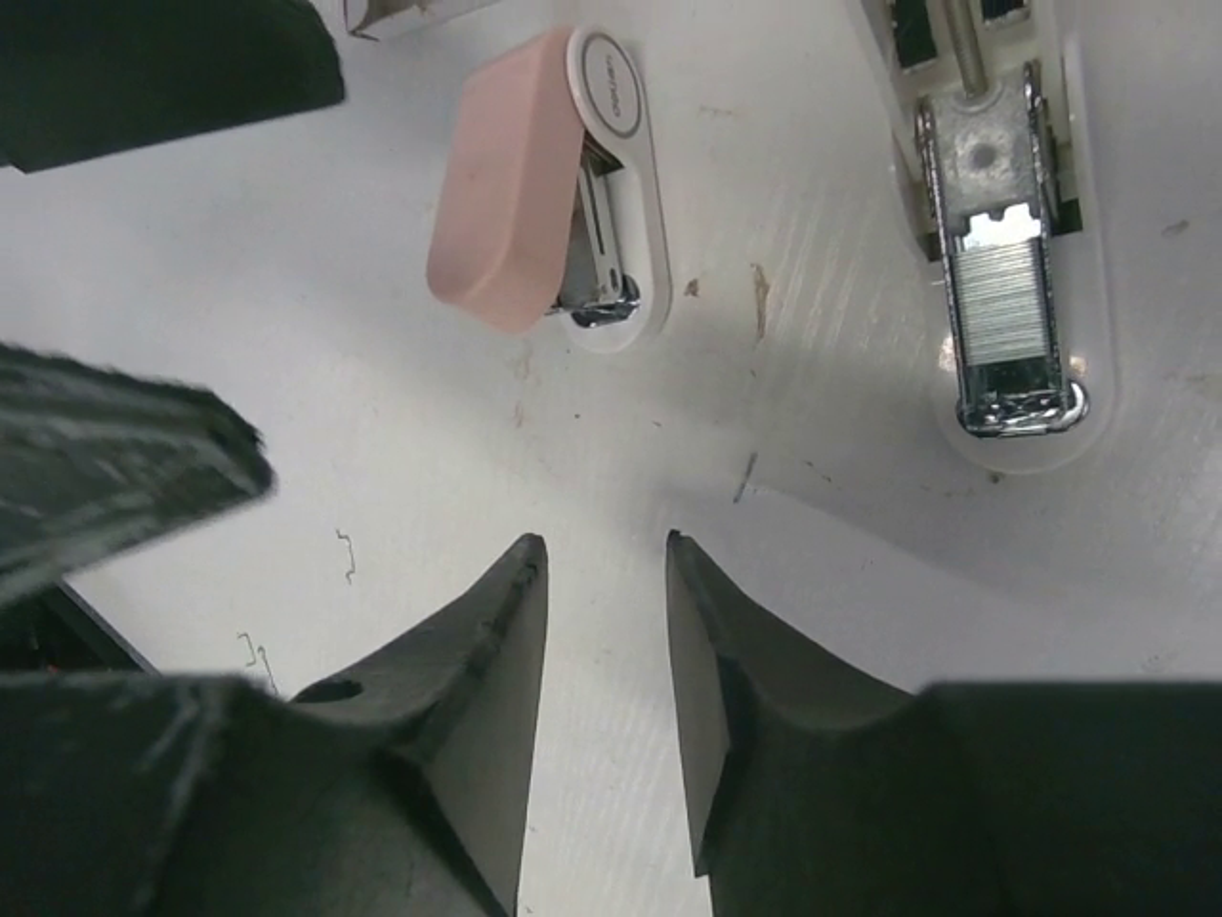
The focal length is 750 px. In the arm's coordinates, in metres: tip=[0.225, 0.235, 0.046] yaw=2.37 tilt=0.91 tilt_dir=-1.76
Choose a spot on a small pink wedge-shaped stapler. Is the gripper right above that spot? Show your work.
Small pink wedge-shaped stapler: pixel (548, 211)
Spot straight below the gripper: (682, 522)
Error right in the image ~ -0.008 m
Error up in the image ~ 0.066 m
Image right, in the arm's axes = (cos(yaw), sin(yaw)) = (cos(2.37), sin(2.37)) = (-0.717, 0.697)
Image up, in the arm's axes = (-sin(yaw), cos(yaw)) = (-0.697, -0.717)
Move = error right * image right + error up * image up = -0.008 * (-0.717, 0.697) + 0.066 * (-0.697, -0.717) = (-0.040, -0.053) m
Target = tip + move = (0.225, 0.235) + (-0.040, -0.053) = (0.185, 0.182) m
Length of the move = sqrt((-0.040)**2 + (-0.053)**2) = 0.066 m
Lined up (within 0.02 m)? 0.066 >= 0.02, so no
